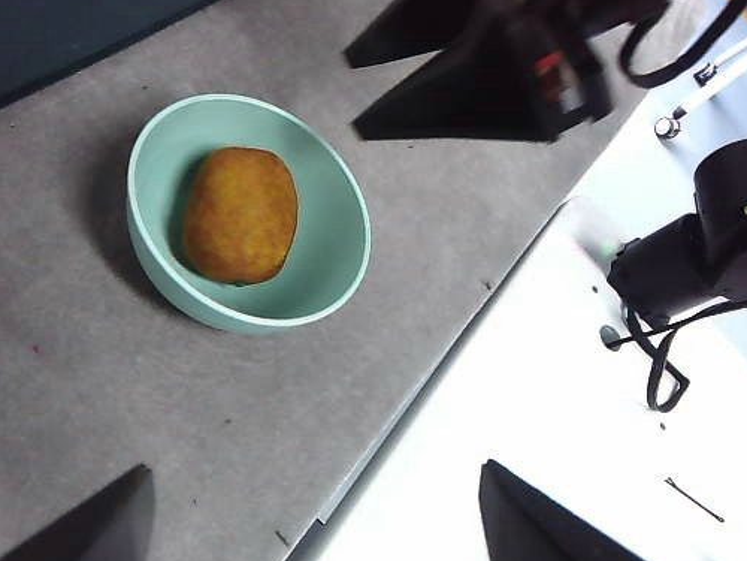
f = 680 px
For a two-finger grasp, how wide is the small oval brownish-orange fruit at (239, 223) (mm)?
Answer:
53 millimeters
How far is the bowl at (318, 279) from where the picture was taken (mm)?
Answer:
344 millimeters
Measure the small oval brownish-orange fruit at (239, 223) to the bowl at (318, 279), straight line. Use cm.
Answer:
5.1 centimeters
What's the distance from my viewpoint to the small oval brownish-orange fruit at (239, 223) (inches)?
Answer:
12.6 inches
